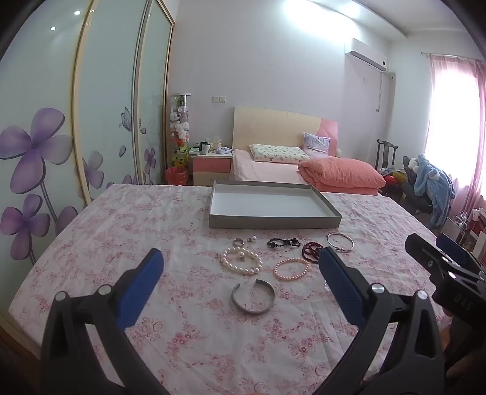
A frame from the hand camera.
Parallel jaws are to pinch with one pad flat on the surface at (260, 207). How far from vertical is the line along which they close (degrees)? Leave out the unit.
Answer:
1
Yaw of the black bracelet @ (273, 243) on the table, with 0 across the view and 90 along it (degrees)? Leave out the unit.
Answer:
3
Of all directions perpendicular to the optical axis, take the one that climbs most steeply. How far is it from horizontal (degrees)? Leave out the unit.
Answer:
64
